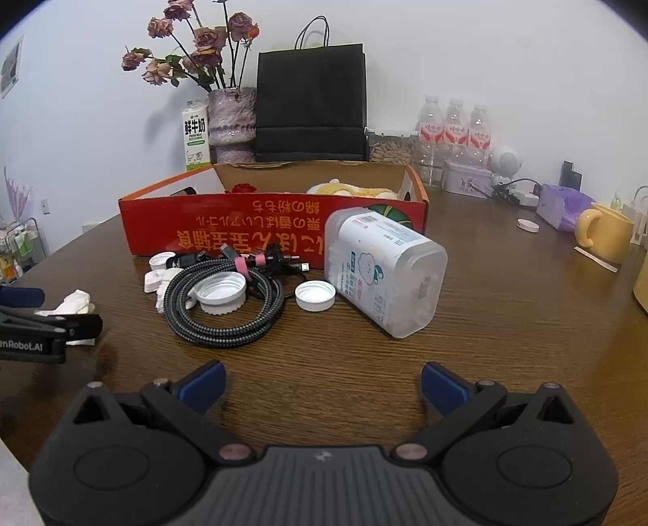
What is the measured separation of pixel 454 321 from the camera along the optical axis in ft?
0.71

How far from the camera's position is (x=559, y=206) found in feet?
1.39

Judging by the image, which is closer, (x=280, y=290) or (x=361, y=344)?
(x=361, y=344)

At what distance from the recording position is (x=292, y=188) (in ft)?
1.54

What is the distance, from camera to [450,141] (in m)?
0.61

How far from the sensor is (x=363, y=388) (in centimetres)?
16.5

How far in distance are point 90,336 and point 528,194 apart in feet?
2.67

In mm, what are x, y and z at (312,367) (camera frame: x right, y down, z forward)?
(-8, 46, 180)

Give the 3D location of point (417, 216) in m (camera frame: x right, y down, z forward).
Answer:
(0.075, -0.062, 0.234)

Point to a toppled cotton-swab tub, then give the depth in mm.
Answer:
[385,267], 176 mm

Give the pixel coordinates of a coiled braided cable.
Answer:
[227,320]

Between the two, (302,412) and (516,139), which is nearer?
(302,412)

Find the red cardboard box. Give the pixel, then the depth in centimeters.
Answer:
(227, 231), 27.4 centimeters

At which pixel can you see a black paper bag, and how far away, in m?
[312,105], 0.588 m

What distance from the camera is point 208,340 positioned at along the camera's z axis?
7.27 inches

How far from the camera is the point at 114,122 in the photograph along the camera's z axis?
78.1 cm

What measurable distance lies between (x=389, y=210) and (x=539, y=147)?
717 mm

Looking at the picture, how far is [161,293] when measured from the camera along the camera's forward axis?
0.707ft

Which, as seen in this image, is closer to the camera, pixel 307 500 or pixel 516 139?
pixel 307 500

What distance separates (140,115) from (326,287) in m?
1.02

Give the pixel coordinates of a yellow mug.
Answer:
(604, 237)
